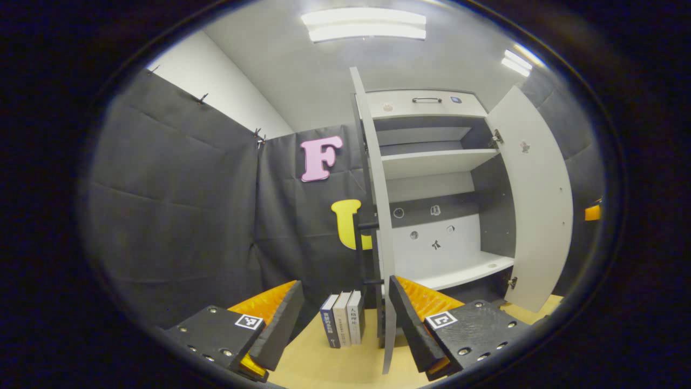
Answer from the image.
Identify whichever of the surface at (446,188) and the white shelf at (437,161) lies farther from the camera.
the surface at (446,188)
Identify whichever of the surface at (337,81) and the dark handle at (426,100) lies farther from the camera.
the surface at (337,81)
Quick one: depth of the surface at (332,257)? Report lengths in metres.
about 0.960 metres
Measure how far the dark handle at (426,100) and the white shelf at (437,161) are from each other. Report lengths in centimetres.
about 26.3 centimetres
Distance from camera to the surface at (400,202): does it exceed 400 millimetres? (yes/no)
yes
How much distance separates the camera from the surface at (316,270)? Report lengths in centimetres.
about 95.3 centimetres
